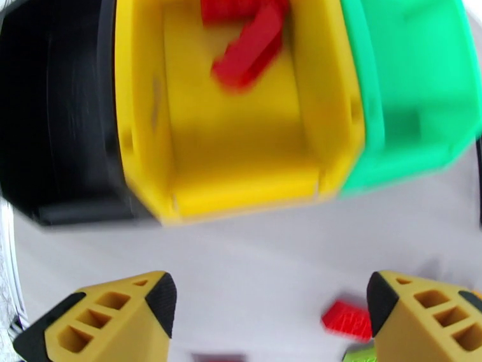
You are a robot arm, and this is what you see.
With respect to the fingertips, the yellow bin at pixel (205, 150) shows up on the left side of the frame.
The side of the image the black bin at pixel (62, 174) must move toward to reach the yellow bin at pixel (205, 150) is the right.
